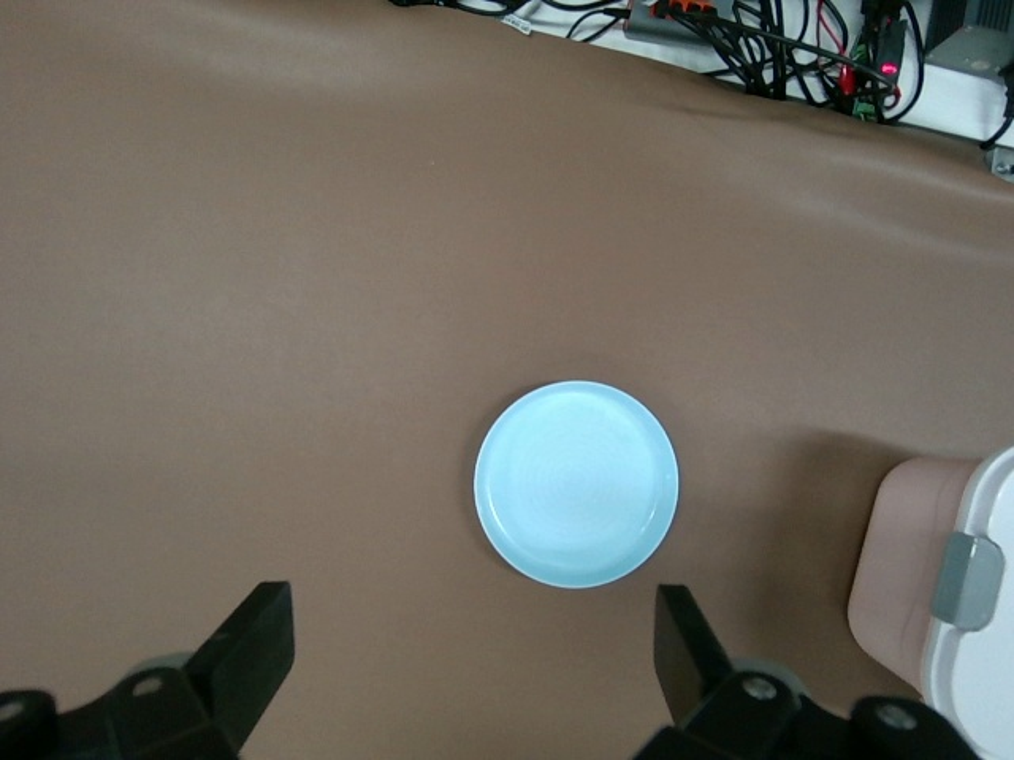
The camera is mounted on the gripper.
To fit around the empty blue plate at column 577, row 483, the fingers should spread 7.4 inches.
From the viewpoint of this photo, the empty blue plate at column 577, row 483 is 22.3 inches away.
